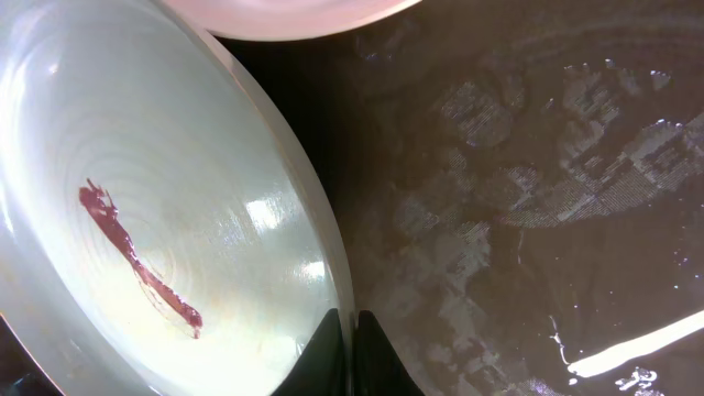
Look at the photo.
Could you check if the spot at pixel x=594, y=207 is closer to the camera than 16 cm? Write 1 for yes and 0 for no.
1

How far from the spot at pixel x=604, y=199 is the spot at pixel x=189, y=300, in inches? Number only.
5.9

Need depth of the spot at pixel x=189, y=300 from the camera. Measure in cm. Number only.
13.9

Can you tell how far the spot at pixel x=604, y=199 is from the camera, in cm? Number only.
10.7

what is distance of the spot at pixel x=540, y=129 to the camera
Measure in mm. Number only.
107

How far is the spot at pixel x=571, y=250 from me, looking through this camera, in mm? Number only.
113

